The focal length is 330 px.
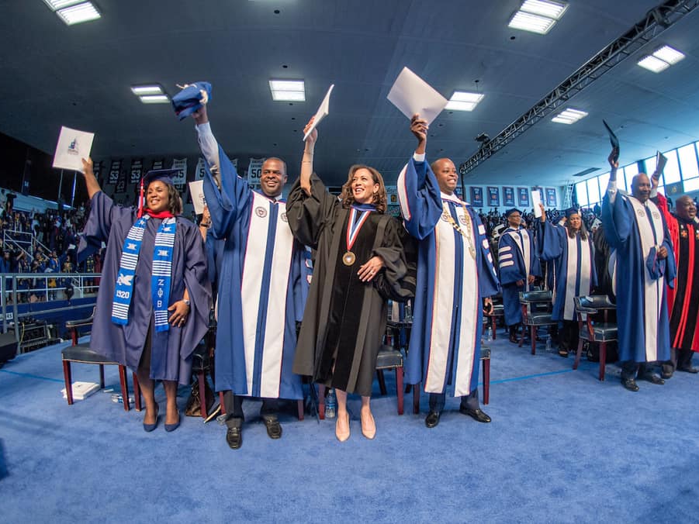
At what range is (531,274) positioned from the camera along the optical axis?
18.0ft

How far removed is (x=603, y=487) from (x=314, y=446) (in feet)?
4.82

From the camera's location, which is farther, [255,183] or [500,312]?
[255,183]

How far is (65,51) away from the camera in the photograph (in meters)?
6.74

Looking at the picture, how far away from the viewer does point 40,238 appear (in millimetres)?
12187

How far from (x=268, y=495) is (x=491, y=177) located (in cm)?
1779

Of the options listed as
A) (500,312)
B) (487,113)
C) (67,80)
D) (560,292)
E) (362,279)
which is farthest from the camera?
(487,113)

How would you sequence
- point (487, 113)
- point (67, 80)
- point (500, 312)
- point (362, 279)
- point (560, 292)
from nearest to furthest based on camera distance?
point (362, 279)
point (560, 292)
point (500, 312)
point (67, 80)
point (487, 113)

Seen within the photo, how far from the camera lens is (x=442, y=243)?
235 cm

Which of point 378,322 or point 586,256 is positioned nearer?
point 378,322

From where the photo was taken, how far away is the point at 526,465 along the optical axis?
179 centimetres

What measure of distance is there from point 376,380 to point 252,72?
7.36 meters

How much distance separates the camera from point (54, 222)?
12376 millimetres

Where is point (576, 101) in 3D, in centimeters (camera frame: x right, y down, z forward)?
(633, -451, 953)

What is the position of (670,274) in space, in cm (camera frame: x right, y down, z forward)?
(296, 11, 317)

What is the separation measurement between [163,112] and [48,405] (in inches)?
349

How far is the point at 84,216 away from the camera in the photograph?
14096mm

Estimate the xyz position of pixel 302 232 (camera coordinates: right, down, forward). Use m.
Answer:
(-0.31, -0.20, 2.19)

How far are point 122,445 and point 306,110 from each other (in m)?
9.14

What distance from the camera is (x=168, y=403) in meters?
2.29

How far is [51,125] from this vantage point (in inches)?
391

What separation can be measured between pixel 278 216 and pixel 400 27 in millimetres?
5944

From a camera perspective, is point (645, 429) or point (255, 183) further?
point (255, 183)
